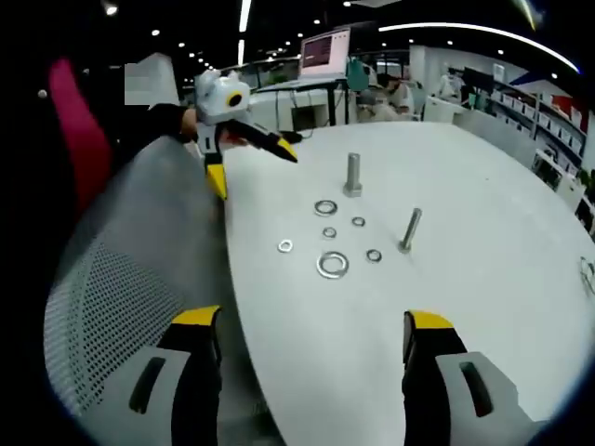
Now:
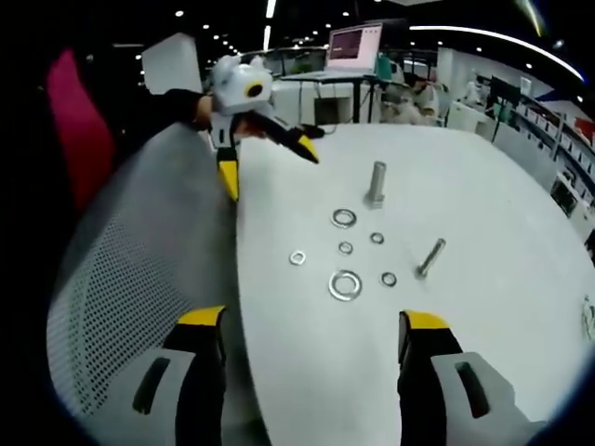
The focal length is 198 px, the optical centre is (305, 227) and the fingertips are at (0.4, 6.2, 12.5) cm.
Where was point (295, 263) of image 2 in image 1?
[284, 251]
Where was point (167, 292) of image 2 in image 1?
[163, 290]
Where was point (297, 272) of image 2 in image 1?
[286, 258]
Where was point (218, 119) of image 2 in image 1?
[203, 128]
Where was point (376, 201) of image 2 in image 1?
[354, 189]
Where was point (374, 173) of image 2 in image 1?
[349, 164]
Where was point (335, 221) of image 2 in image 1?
[317, 211]
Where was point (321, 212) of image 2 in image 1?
[303, 205]
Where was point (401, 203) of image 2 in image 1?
[378, 189]
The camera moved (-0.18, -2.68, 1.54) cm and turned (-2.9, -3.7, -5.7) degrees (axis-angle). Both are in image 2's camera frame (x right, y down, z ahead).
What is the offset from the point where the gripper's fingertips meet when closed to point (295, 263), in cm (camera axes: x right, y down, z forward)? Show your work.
In image 1: (284, 251)
Lens distortion: small
With the camera's turn undone = (284, 251) rotated by (2.9, 3.7, 5.7) degrees = (295, 239)
Disparity in y = 239 - 263 = -24 px
Pixels from centre = 239 - 227 = 12 px
Depth = (focal length * move down - pixels from centre * move ahead) / disparity = (198 * (-2.68) - 12 * 1.54) / (-24) = (-530.64 - 18.48) / (-24) = -549.12 / (-24) = 22.9 cm
Right of the camera = (x - centre x) * depth / focal length = (295 - 305) * 22.9 / 198 = -1.2 cm
Down from the camera = (y - centre y) * depth / focal length = (263 - 227) * 22.9 / 198 = 4.2 cm
Offset = (right, down, depth) - fingertips = (-1.2, 4.2, 22.9) - (0.4, 6.2, 12.5) = (-1.6, -2.0, 10.4) cm
Would the fingertips close on that exact spot? no
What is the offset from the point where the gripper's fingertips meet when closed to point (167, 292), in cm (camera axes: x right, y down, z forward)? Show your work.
In image 1: (163, 290)
Lens distortion: too large to triangulate
Depth by eye: about 14.4 cm
Right of the camera: about -12.8 cm
Down from the camera: about 6.1 cm
Offset = (right, down, depth) - fingertips = (-12.8, 6.1, 14.4) - (0.4, 6.2, 12.5) = (-13.2, -0.1, 1.9) cm
Would the fingertips close on that exact spot? no
